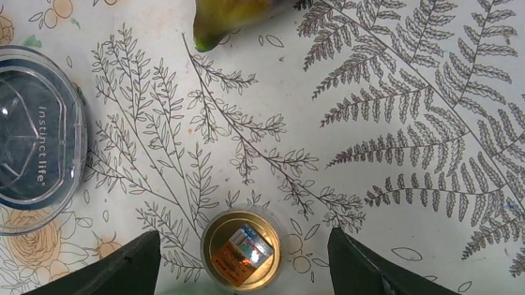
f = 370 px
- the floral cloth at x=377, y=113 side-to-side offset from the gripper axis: 5.5 cm right
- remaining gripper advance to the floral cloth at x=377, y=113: 4.3 cm
